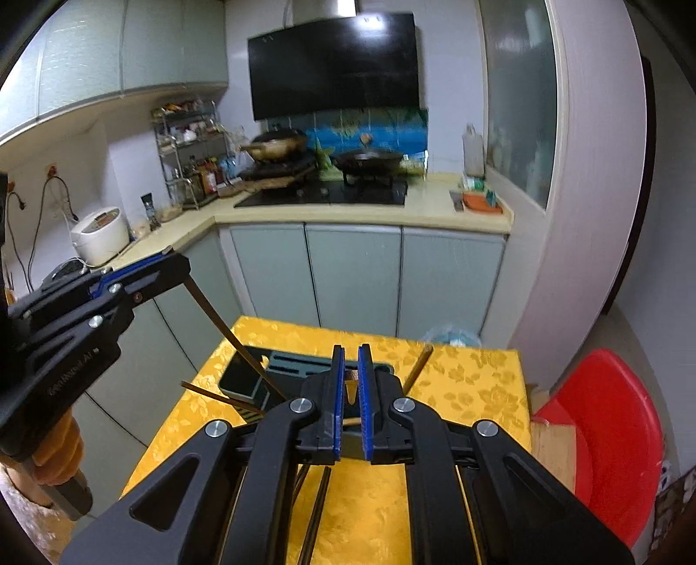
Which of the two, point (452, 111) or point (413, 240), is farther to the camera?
point (452, 111)

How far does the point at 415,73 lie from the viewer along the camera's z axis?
865 mm

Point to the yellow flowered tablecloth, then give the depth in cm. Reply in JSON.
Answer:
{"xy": [470, 382], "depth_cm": 44.4}

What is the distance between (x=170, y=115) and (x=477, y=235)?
4.860 feet

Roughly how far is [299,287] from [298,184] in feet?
1.579

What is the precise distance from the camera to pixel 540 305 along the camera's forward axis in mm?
628

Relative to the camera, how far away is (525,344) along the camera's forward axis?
0.720 metres

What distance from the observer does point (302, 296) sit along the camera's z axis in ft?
3.915

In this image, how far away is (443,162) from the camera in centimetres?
120.0

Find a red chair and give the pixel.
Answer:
[609,434]

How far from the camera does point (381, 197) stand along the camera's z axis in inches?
39.59

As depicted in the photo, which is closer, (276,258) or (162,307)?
(162,307)

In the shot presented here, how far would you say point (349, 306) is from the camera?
1160 mm

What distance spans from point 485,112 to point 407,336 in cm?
116.3

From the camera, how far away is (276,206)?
1017mm

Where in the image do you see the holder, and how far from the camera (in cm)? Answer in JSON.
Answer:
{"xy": [244, 382], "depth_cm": 34.1}

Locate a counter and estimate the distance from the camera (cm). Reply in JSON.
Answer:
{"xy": [348, 217], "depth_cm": 91.9}

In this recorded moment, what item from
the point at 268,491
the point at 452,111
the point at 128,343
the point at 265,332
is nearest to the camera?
the point at 268,491

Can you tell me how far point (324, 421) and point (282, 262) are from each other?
3.539 ft

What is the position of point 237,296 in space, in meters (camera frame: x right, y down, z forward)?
(-0.568, 0.041, 1.310)

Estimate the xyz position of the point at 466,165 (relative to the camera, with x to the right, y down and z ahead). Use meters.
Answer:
(0.572, -0.589, 1.100)
